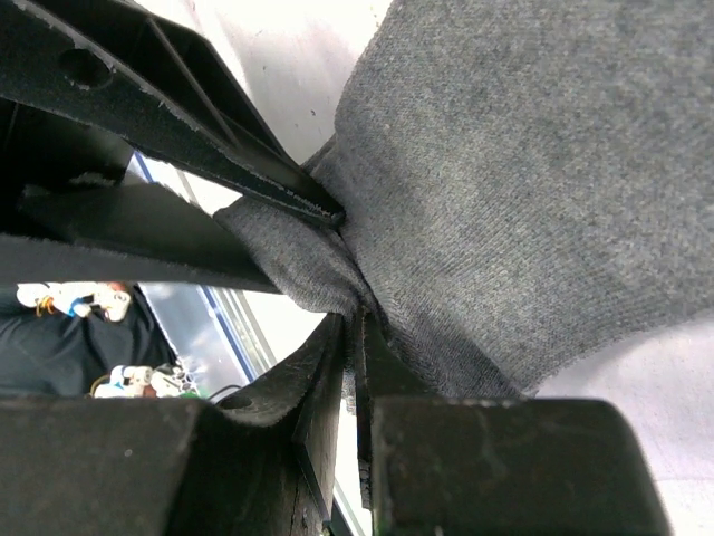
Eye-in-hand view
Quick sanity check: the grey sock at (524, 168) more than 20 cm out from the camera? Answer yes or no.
no

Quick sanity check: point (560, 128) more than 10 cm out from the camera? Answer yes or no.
no

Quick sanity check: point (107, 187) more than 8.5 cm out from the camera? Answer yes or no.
yes

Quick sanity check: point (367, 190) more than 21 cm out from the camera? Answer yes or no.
no

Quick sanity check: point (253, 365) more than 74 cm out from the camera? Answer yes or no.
no

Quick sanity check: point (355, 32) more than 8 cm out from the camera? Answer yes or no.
yes

